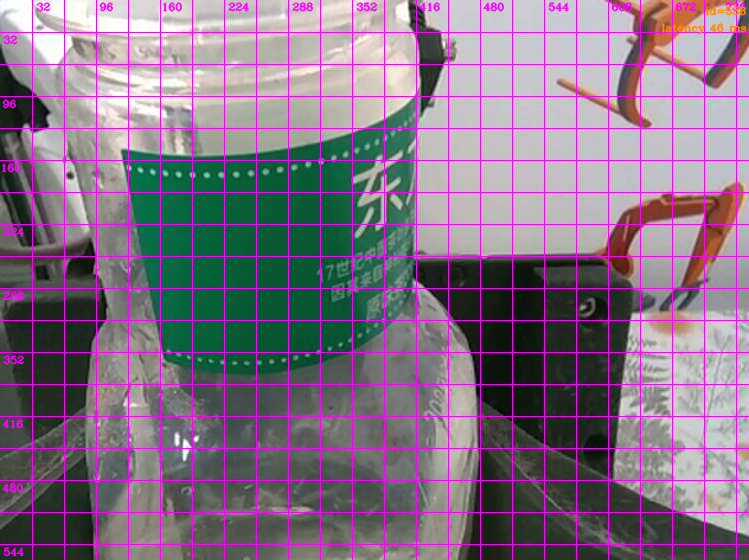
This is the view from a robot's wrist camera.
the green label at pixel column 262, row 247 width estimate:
1.4in
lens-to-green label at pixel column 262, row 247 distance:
3.3in
